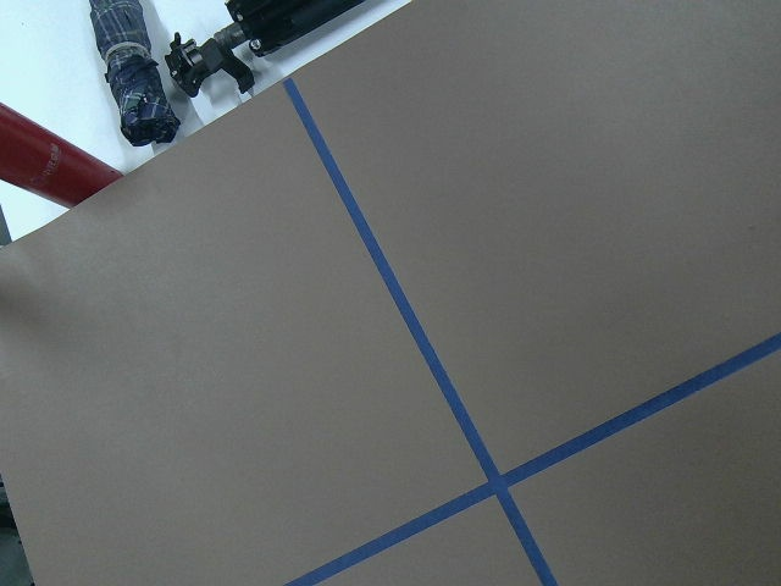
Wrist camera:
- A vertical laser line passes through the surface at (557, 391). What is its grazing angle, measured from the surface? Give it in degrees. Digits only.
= 90
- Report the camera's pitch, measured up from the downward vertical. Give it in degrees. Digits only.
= 15
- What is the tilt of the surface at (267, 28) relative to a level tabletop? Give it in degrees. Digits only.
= 51
